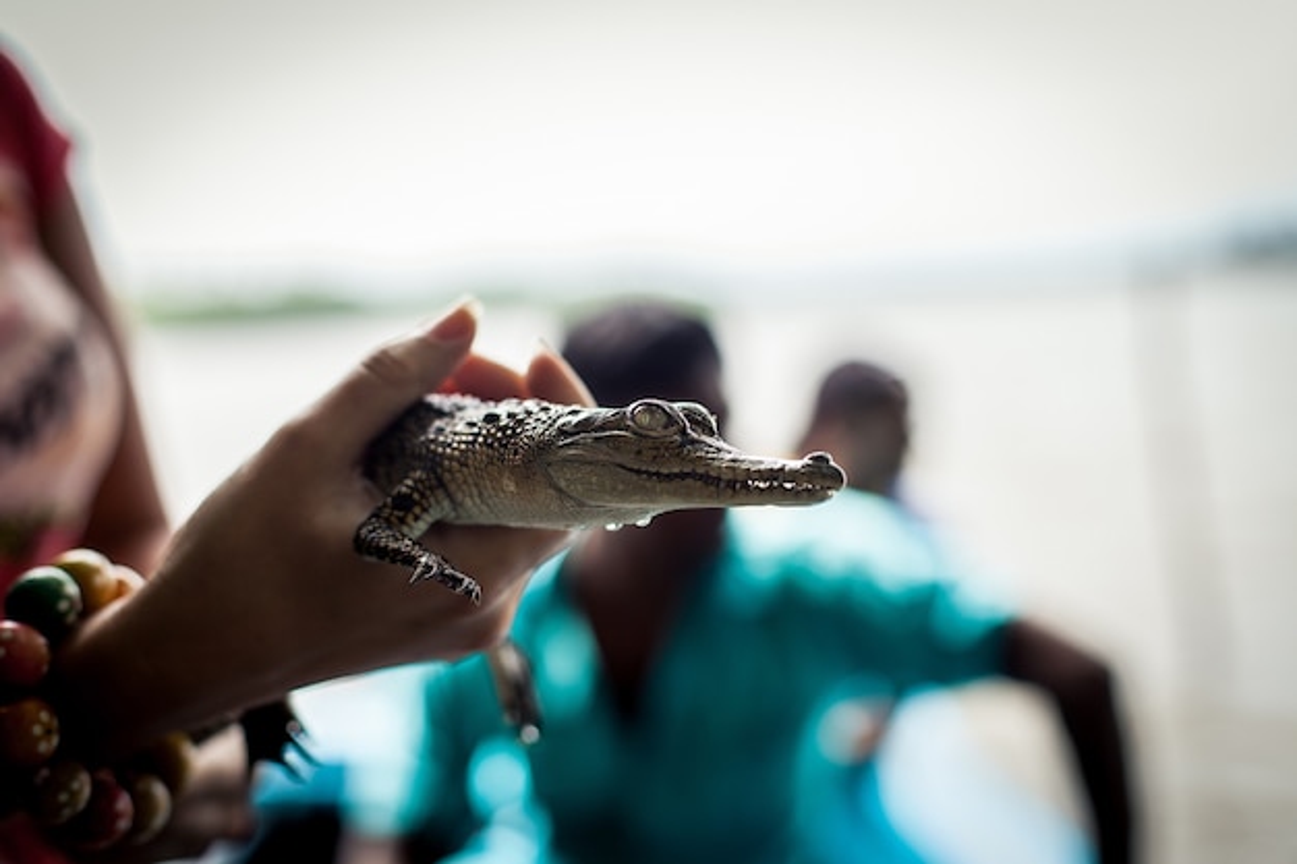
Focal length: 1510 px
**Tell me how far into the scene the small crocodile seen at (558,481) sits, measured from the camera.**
14.2 in

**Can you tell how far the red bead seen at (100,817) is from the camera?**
14.9 in

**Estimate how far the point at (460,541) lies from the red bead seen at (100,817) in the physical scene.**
4.5 in

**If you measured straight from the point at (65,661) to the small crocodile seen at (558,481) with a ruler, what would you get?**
5.3 in

